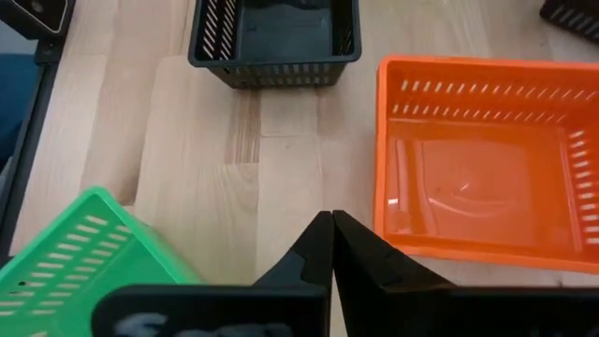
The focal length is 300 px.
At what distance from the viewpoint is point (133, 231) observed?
158 millimetres

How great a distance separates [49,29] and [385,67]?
0.280 m

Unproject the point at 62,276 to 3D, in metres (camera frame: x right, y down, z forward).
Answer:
(-0.149, 0.067, 0.190)

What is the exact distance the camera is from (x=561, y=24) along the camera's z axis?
239 mm

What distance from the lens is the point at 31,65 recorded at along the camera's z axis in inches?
10.63

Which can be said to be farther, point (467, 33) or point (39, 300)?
point (467, 33)

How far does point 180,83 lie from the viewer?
0.252 m

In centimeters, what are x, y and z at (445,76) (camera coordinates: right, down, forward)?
(8.7, -5.6, 18.0)

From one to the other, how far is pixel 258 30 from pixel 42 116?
19.6 centimetres

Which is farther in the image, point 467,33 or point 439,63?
point 467,33

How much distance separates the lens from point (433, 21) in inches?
9.93

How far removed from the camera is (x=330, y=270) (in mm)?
65

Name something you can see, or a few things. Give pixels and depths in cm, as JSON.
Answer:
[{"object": "orange basket", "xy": [487, 178], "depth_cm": 21.0}]

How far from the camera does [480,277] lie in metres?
0.194

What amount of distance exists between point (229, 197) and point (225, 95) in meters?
0.084

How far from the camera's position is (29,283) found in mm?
177

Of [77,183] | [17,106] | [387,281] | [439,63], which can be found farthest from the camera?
[17,106]

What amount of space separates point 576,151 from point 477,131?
0.062 metres
